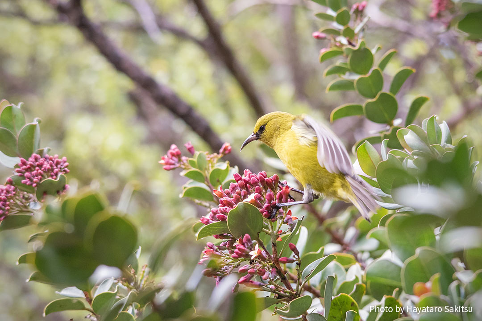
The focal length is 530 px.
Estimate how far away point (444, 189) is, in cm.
22.3
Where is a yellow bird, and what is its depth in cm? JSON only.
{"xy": [314, 159], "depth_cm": 39.0}
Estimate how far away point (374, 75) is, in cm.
36.8
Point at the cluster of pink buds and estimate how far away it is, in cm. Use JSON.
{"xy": [250, 194], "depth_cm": 30.5}
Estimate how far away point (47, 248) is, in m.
0.223
